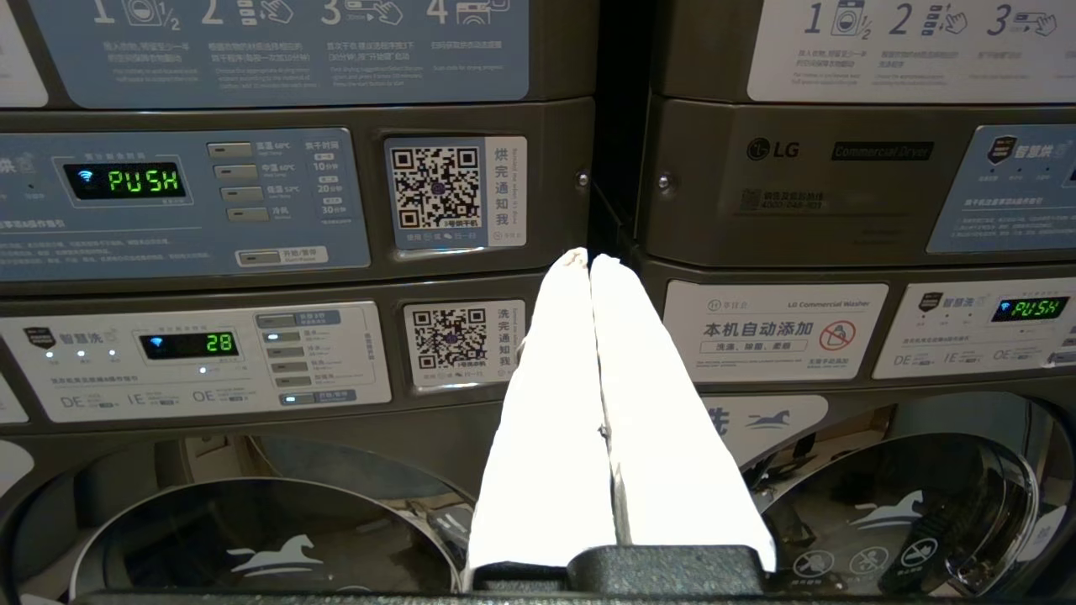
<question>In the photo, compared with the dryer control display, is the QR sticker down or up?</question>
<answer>up</answer>
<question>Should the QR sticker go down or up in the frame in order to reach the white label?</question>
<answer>down</answer>
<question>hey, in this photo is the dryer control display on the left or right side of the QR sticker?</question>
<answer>left</answer>
